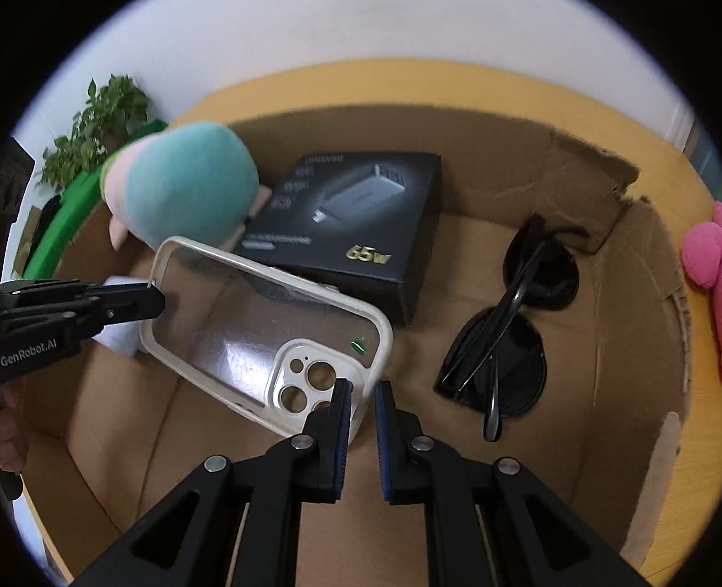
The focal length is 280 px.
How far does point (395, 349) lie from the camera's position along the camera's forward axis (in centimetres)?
12.9

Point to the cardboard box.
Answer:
(634, 251)

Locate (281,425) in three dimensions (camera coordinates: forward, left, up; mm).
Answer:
(114, 36, -60)

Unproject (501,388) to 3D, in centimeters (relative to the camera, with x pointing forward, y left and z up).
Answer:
(10.7, -6.2, -4.1)

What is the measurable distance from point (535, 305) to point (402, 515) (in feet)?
0.39

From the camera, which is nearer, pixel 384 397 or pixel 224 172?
pixel 384 397

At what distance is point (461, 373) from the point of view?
0.368 ft

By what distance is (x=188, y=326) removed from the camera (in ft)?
0.47

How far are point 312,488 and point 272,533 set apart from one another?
0.02m

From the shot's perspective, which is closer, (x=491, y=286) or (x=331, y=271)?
(x=331, y=271)

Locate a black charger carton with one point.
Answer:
(355,224)

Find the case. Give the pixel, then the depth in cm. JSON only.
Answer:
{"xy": [264, 325], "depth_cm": 13.3}

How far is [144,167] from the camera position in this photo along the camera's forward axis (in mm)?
119

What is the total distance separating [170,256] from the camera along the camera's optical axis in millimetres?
148

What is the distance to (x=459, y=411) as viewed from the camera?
0.11 metres

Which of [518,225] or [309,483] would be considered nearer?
[309,483]

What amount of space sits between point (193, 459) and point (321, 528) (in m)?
0.08

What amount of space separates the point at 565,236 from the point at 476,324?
0.314ft

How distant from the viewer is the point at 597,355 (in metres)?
0.11

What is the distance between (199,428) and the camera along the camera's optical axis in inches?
4.79
